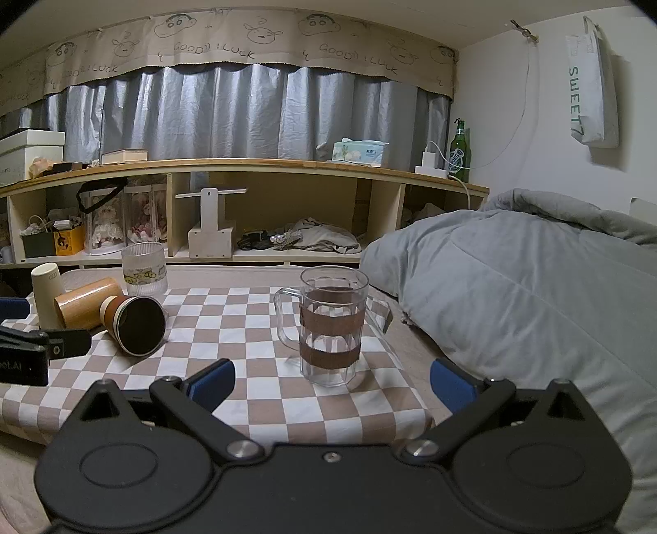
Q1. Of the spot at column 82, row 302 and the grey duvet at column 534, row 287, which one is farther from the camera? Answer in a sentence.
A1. The farther one is the grey duvet.

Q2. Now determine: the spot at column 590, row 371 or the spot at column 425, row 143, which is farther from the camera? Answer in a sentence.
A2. I think the spot at column 425, row 143.

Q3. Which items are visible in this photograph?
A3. The photograph shows a clear mug, several other cups, a checkered cloth, a grey duvet, shelving, a green bottle, a hanging white bag, curtains and parts of a gripper.

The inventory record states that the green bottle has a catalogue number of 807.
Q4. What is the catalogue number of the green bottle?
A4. The catalogue number of the green bottle is 807.

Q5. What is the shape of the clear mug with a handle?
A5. Cylindrical

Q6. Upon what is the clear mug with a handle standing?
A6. A checkered cloth

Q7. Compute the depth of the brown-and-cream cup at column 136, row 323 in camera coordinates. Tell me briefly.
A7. About 345 mm.

